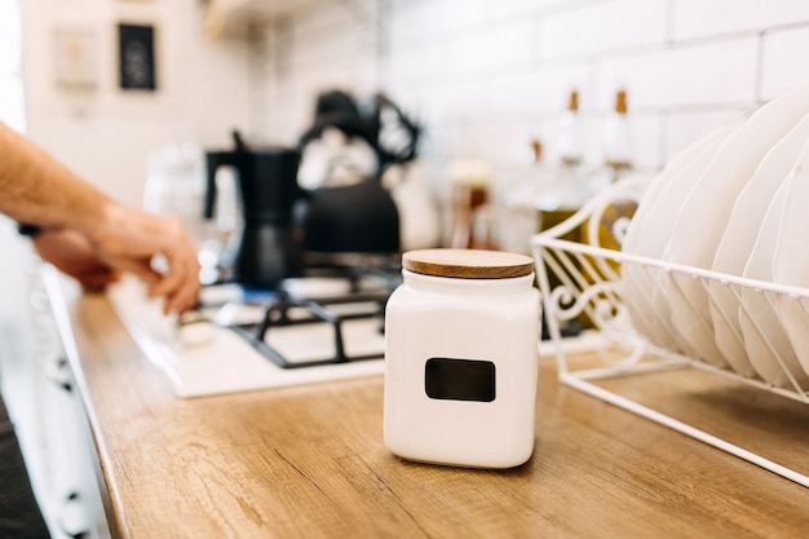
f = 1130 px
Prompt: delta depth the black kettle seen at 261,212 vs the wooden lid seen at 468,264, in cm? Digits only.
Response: 53.5

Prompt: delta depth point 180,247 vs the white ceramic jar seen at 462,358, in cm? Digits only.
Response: 38.9

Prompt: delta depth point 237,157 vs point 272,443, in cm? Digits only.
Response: 46.5

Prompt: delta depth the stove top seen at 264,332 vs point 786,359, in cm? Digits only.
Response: 20.9

